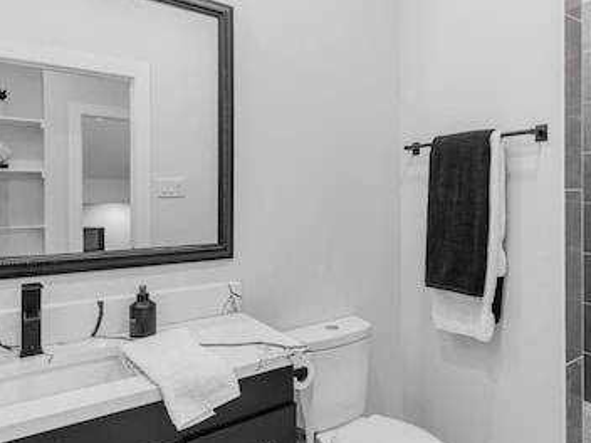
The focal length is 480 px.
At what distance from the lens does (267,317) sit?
6.08 feet

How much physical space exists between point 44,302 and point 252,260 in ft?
2.19

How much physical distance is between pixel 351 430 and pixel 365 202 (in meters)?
0.90

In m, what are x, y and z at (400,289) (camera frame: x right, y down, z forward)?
(0.50, 0.31, 2.24)

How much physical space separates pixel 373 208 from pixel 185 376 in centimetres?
119

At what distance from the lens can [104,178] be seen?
1534 mm

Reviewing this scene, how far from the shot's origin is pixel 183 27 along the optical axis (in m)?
1.62

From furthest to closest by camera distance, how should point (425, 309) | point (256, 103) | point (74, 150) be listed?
point (425, 309), point (256, 103), point (74, 150)

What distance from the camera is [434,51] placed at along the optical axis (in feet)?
6.55

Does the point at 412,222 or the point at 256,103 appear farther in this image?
the point at 412,222

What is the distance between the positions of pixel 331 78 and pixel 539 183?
0.91m

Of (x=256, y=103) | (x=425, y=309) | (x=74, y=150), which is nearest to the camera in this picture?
(x=74, y=150)

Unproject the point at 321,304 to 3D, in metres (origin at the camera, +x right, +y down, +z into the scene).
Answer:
(0.11, 0.33, 1.98)

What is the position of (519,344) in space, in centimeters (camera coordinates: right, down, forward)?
(81, 44, 171)

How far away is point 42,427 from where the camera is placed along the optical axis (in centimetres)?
103

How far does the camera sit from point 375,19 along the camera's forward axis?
208 cm

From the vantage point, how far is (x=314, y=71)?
1913 millimetres

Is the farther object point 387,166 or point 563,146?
point 387,166

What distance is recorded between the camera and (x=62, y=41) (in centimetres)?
145

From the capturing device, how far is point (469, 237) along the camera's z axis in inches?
69.2

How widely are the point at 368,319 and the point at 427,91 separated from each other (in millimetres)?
1035

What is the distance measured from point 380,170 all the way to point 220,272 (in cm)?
86

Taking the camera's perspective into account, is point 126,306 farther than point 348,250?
No
